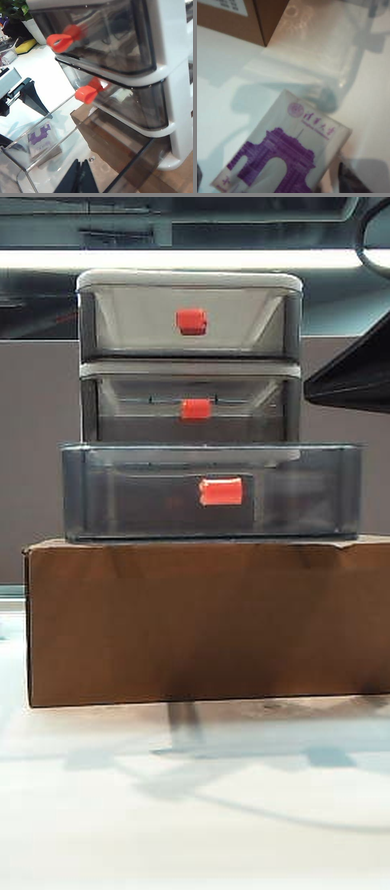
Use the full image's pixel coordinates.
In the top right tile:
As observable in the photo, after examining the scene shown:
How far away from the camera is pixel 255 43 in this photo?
0.537 ft

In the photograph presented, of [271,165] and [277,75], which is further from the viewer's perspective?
[277,75]

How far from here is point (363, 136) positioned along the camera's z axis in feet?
0.460

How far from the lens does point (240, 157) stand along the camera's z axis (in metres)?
0.102

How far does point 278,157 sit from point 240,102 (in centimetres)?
6.5

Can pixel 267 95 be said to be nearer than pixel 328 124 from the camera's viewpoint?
No

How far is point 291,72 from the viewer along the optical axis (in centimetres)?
15.7

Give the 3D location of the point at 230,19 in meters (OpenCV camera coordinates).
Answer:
(-0.049, -0.060, 0.141)

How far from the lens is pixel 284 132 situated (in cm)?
10.7

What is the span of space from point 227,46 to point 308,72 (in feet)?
0.253

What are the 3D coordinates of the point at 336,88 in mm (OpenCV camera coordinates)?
(35, -6, 152)

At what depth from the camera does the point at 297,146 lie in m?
0.104

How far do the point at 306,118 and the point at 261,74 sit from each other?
67 millimetres

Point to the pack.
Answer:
(283, 157)

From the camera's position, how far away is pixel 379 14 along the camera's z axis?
17.8 cm

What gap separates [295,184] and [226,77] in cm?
10.3

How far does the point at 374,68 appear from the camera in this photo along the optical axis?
0.159m
